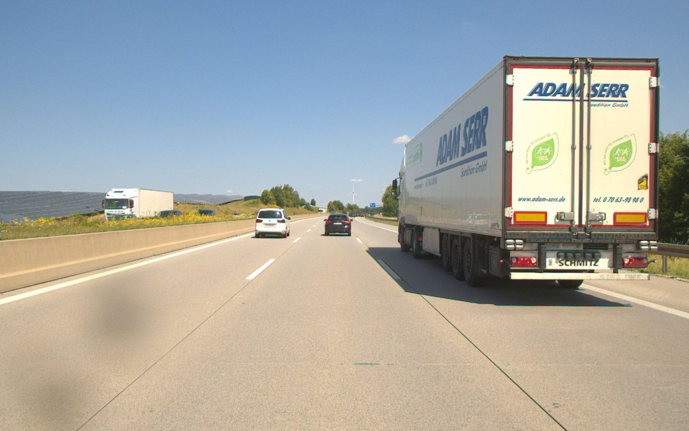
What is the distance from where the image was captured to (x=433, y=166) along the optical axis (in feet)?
57.0

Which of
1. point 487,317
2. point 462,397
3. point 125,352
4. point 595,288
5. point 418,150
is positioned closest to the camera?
point 462,397

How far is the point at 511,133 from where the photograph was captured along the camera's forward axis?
992 centimetres

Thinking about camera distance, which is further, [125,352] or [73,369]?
[125,352]

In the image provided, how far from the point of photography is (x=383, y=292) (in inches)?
466

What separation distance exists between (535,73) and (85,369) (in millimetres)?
7176

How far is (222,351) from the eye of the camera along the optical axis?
6.76 metres

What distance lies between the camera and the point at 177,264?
17.9 meters

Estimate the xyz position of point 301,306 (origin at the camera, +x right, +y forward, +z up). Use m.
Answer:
(-0.69, 9.97, -1.41)

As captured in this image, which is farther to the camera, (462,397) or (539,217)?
(539,217)

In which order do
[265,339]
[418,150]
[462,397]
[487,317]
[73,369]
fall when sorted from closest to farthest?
1. [462,397]
2. [73,369]
3. [265,339]
4. [487,317]
5. [418,150]

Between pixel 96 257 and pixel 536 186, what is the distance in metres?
11.7

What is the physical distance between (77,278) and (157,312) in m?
5.65

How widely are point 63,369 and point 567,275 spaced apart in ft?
27.5

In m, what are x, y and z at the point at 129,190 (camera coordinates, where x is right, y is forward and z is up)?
(-21.88, 62.83, 2.45)

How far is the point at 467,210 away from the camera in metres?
13.1

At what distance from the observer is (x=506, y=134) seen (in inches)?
396

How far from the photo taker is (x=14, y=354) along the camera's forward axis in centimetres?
668

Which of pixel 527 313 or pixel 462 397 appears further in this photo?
pixel 527 313

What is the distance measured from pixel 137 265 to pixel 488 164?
34.1 ft

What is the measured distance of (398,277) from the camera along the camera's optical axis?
14.7m

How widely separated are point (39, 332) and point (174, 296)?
3.41 m

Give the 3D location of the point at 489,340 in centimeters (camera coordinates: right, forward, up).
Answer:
(177, 752, -145)
